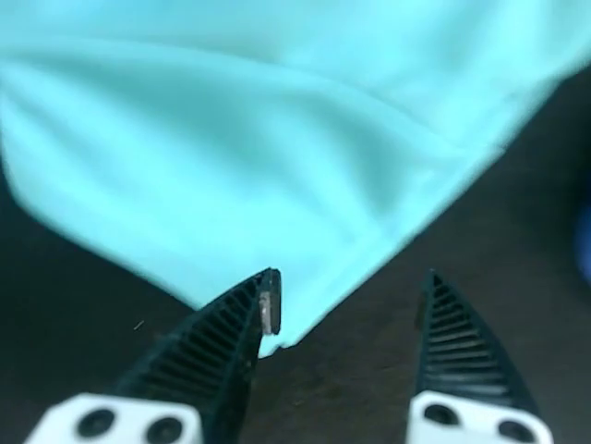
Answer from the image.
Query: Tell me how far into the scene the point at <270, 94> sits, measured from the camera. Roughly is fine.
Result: 137 millimetres.
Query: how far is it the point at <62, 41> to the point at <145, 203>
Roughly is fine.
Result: It comes to 57 millimetres.
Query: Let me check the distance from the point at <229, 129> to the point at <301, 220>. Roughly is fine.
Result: About 41 millimetres, straight-line.
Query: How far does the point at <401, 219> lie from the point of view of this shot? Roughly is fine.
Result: Maybe 153 millimetres.
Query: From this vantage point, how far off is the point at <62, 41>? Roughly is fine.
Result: 131 millimetres, roughly.
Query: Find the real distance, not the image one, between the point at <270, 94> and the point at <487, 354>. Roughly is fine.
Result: Close to 97 millimetres.
